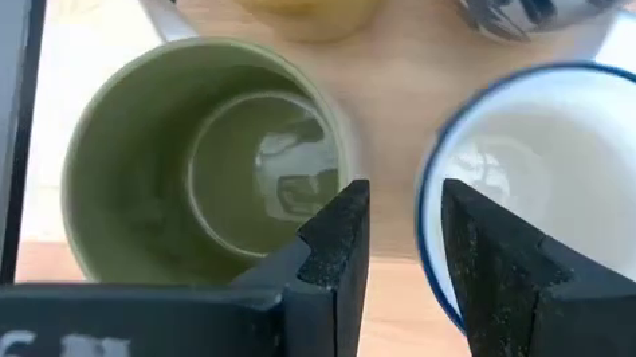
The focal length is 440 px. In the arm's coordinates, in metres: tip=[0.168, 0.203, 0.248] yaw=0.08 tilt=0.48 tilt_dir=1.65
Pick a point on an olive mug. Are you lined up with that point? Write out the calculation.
Olive mug: pixel (205, 183)
Where the gripper would land: (384, 186)
Gap right in the picture ≈ -0.090 m
Gap up in the picture ≈ 0.002 m
Picture right, in the arm's axes = (cos(yaw), sin(yaw)) = (cos(0.08), sin(0.08)) = (0.997, 0.080)
Picture up, in the arm's axes = (-sin(yaw), cos(yaw)) = (-0.080, 0.997)
Move = gap right * picture right + gap up * picture up = -0.090 * (0.997, 0.080) + 0.002 * (-0.080, 0.997) = (-0.090, -0.005) m
New position = tip + move = (0.168, 0.203) + (-0.090, -0.005) = (0.078, 0.198) m
Length of the move = sqrt((-0.090)^2 + (-0.005)^2) = 0.090 m
Lined up (within 0.02 m)? 0.090 >= 0.02, so no
